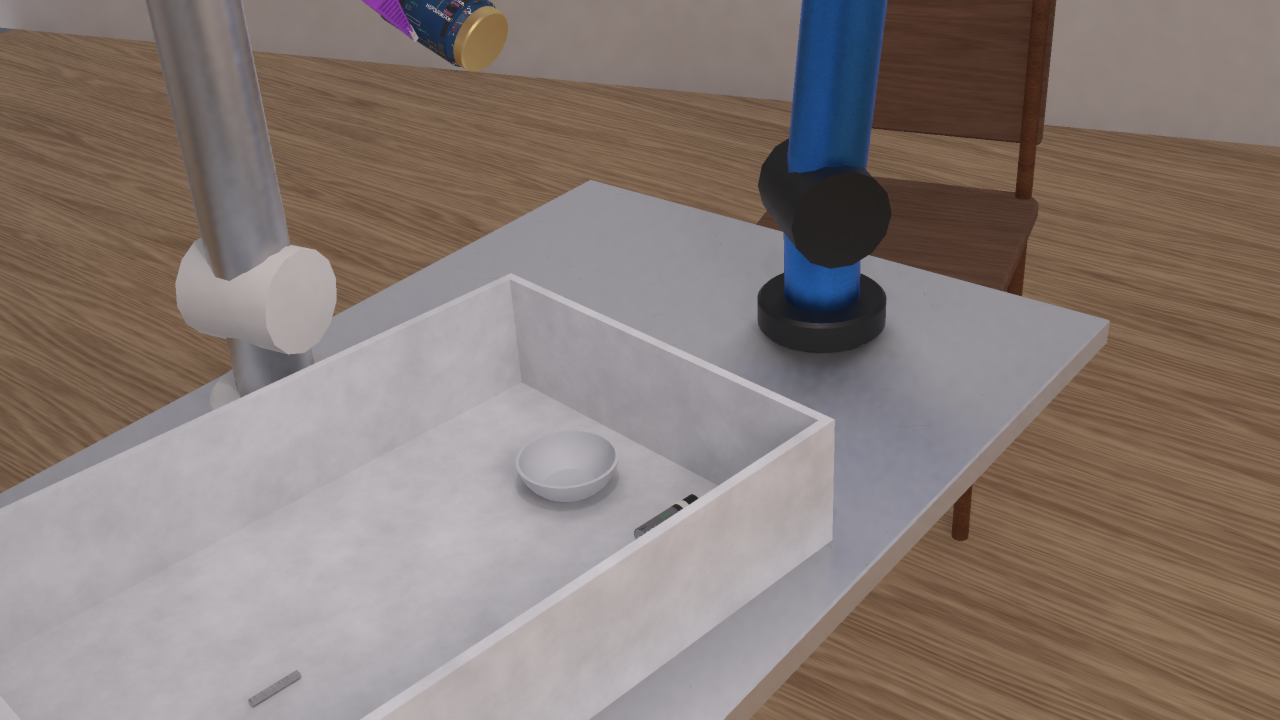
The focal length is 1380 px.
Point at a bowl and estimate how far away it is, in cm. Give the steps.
Position in the image: (567, 464)
Edges: (516, 465), (616, 465)
Size in pixels = 616 - 516 = 100 px
True size ~ 8.9 cm
Distance = focal length * true size / size in pixels = 1380 * 8.9 / 100 = 122.8 cm
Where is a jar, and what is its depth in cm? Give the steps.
Position in the image: (458, 30)
Edges: (418, 36), (506, 36)
Size in pixels = 506 - 418 = 88 px
True size ~ 9.3 cm
Distance = focal length * true size / size in pixels = 1380 * 9.3 / 88 = 145.8 cm
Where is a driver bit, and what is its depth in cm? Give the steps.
Position in the image: (274, 688)
Edges: (249, 704), (299, 673)
Size in pixels = sqrt((299 - 249)**2 + (704 - 673)**2) = 59 px
True size ~ 4.2 cm
Distance = focal length * true size / size in pixels = 1380 * 4.2 / 59 = 98.2 cm
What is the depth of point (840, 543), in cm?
115.2
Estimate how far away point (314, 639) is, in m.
1.081
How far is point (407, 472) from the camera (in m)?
1.271
